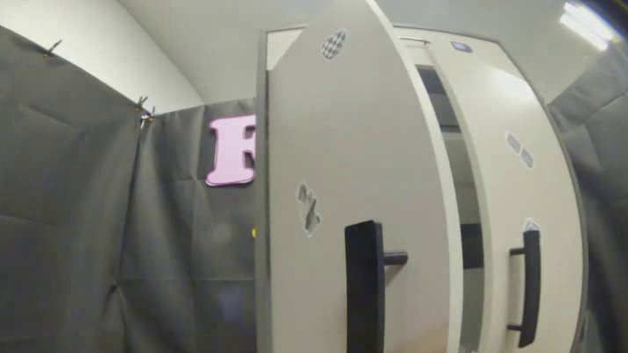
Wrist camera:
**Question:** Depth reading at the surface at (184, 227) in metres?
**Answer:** approx. 0.942 m

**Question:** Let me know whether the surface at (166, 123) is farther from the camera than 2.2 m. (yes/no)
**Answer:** no

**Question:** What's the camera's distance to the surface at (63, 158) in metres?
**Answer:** approx. 0.682 m

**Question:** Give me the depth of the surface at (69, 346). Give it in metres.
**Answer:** approx. 0.457 m

